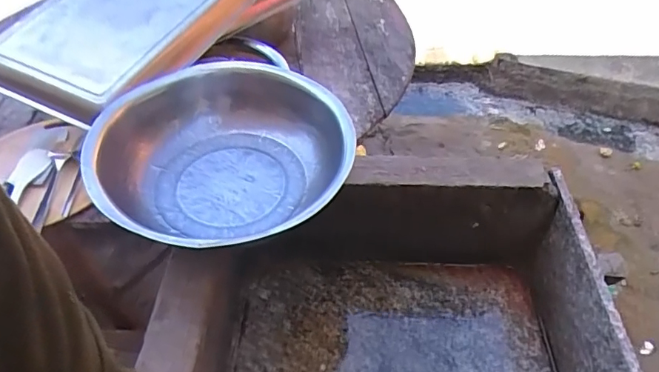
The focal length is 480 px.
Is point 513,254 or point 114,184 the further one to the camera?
point 513,254

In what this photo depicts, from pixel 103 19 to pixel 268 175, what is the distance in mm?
622

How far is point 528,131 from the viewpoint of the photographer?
7.571 feet

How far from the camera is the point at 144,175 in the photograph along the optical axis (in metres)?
0.759

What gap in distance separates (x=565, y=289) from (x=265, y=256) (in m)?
0.508

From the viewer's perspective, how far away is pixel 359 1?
1556 millimetres

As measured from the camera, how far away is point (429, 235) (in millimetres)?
830

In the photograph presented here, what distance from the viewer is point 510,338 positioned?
814mm

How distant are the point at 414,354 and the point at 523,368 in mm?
175

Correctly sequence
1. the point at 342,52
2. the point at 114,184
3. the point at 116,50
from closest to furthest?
1. the point at 114,184
2. the point at 116,50
3. the point at 342,52

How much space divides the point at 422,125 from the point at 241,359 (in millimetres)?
1711

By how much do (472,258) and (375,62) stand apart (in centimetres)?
66.6

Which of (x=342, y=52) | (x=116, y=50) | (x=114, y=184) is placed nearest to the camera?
(x=114, y=184)

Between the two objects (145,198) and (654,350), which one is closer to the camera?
(145,198)

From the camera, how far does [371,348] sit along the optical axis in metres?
0.803

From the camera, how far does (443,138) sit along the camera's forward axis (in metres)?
2.270

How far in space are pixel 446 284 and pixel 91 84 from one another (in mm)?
765

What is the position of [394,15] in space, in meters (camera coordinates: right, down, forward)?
(0.193, -0.507, 1.433)

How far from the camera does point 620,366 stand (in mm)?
599

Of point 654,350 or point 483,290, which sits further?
point 654,350

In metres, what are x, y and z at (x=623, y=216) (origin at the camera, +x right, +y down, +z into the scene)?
(1.162, 0.122, 1.909)

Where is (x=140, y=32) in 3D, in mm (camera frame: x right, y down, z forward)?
(-408, -330, 1045)

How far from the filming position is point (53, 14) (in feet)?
3.503
